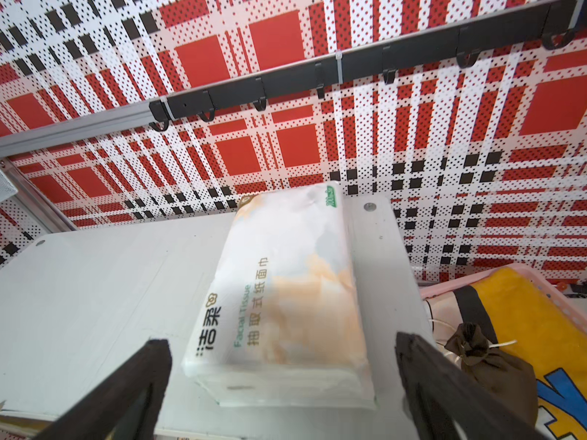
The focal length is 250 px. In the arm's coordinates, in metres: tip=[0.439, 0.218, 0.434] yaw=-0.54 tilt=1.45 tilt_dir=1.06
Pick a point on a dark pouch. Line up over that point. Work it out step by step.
Dark pouch: pixel (487, 358)
Going straight down, the gripper lands at: (312, 429)
Offset right in the image ≈ 0.210 m
Offset up in the image ≈ 0.126 m
Image right, in the arm's axes = (cos(yaw), sin(yaw)) = (cos(-0.54), sin(-0.54)) = (0.858, -0.514)
Image up, in the arm's axes = (-sin(yaw), cos(yaw)) = (0.514, 0.858)
Move = offset right · image right + offset up · image up = 0.210 · (0.858, -0.514) + 0.126 · (0.514, 0.858) = (0.245, 0.000) m
Target = tip + move = (0.439, 0.218) + (0.245, 0.000) = (0.684, 0.218) m
Distance to move = √(0.245² + 0.000²) = 0.245 m
Lined up already (within 0.02 m)? 0.245 ≥ 0.02, so no
